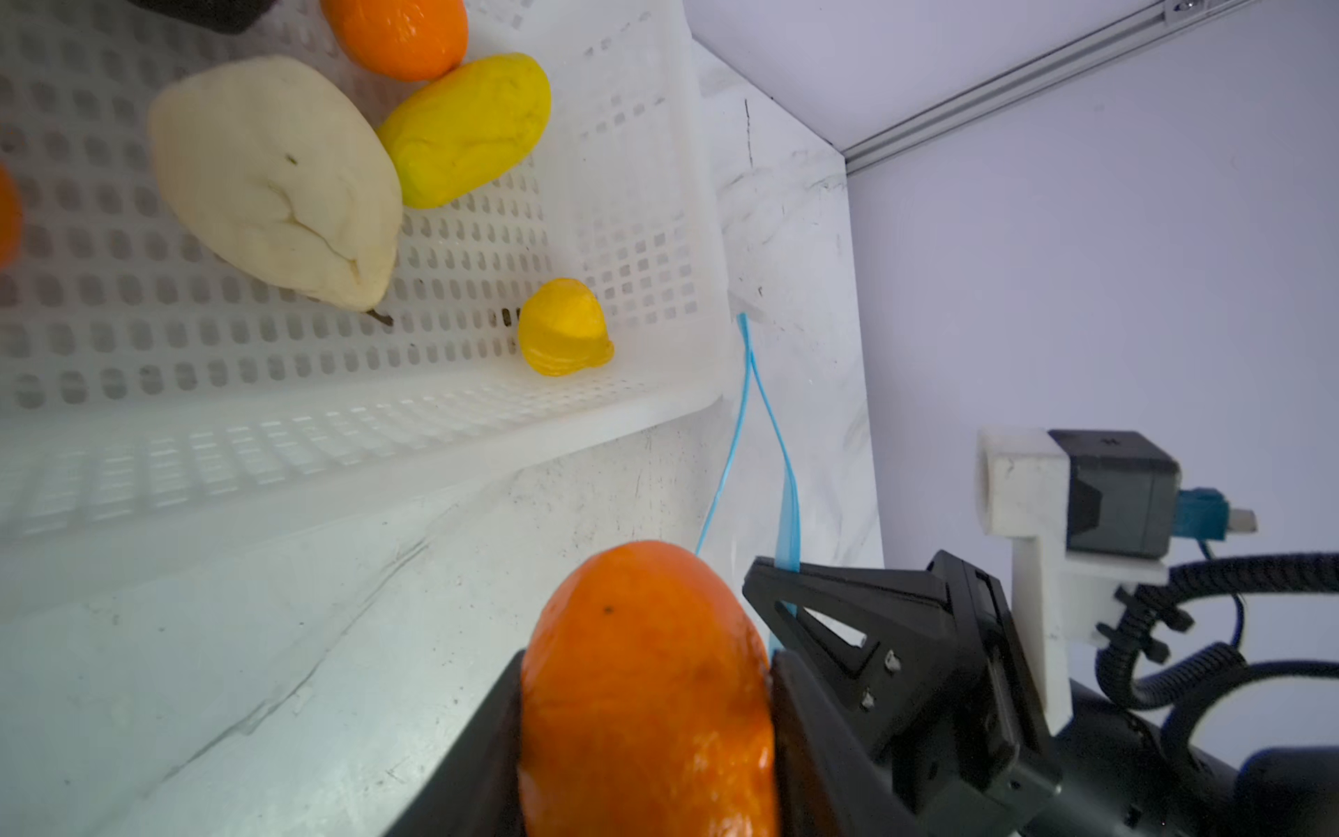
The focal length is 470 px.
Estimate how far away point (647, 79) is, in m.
0.27
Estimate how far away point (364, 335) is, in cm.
23.4
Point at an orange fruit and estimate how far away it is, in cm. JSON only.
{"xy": [644, 667], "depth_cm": 7.3}
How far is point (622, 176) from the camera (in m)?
0.29
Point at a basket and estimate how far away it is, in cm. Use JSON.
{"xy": [216, 413], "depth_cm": 19.5}
